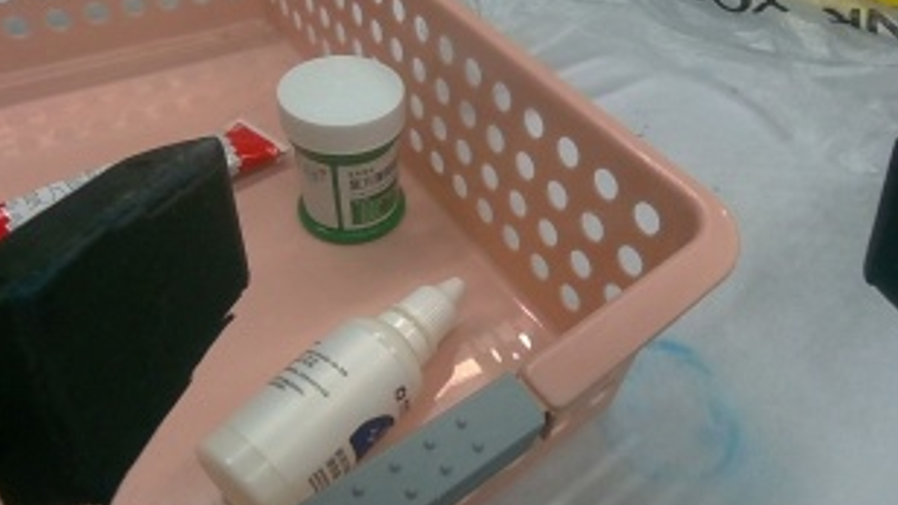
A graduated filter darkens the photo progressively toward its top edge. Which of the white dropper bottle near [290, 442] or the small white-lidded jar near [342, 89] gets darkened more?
the small white-lidded jar

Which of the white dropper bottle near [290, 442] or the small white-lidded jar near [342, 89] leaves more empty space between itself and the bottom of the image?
the small white-lidded jar

